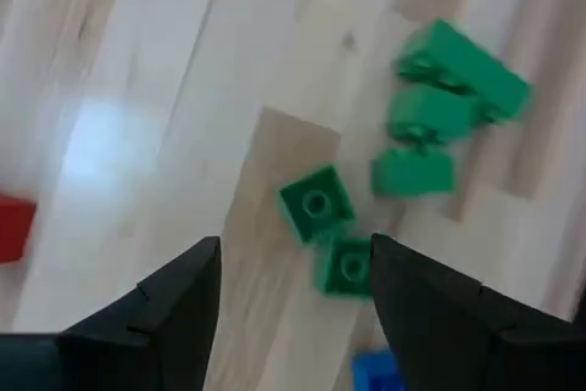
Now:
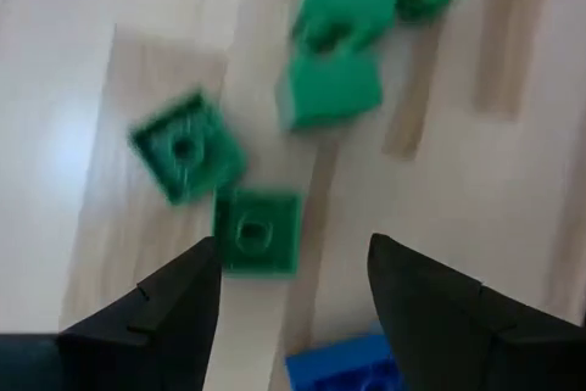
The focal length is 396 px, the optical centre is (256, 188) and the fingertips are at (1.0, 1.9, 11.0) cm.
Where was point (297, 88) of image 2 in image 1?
[394, 168]
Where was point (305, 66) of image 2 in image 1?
[402, 154]
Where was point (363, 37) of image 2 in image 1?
[446, 141]
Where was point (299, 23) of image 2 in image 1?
[401, 123]
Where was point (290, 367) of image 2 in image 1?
[354, 364]
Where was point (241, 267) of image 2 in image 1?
[344, 292]
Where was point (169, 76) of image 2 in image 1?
[298, 145]
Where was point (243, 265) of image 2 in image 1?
[345, 290]
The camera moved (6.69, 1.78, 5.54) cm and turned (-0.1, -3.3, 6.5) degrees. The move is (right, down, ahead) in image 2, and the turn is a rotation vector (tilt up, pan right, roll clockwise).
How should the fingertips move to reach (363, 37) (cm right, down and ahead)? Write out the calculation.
Match in image 1: (446, 141)
Lens distortion: small
Without the rotation = (446, 141) rotated by (0.1, 3.3, -6.5) degrees = (468, 116)
Disparity in x = 468 − 363 = 105 px
Pixels from centre = 468 − 256 = 212 px
Depth = (focal length × move right − pixels from centre × move ahead) / disparity = (396 × 6.69 − 212 × 5.54) / 105 = (2649.24 − 1174.48) / 105 = 1474.76 / 105 = 14.0 cm
Right of the camera = (x − centre x) × depth / focal length = (363 − 256) × 14.0 / 396 = 3.8 cm
Down from the camera = (y − centre y) × depth / focal length = (37 − 188) × 14.0 / 396 = -5.3 cm
From the fingertips = (right, down, depth) − fingertips = (3.8, -5.3, 14.0) − (1.0, 1.9, 11.0) = (2.8, -7.2, 3.0) cm
Is that point where the fingertips would close? no
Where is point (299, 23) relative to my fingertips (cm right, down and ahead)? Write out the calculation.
Match in image 1: (401, 123)
Lens distortion: small
Without the rotation = (401, 123) rotated by (0.1, 3.3, -6.5) degrees = (419, 103)
Disparity in x = 419 − 299 = 120 px
Pixels from centre = 419 − 256 = 163 px
Depth = (focal length × move right − pixels from centre × move ahead) / disparity = (396 × 6.69 − 163 × 5.54) / 120 = (2649.24 − 903.02) / 120 = 1746.22 / 120 = 14.6 cm
Right of the camera = (x − centre x) × depth / focal length = (299 − 256) × 14.6 / 396 = 1.6 cm
Down from the camera = (y − centre y) × depth / focal length = (23 − 188) × 14.6 / 396 = -6.1 cm
From the fingertips = (right, down, depth) − fingertips = (1.6, -6.1, 14.6) − (1.0, 1.9, 11.0) = (0.6, -8.0, 3.6) cm
Is that point where the fingertips would close? no
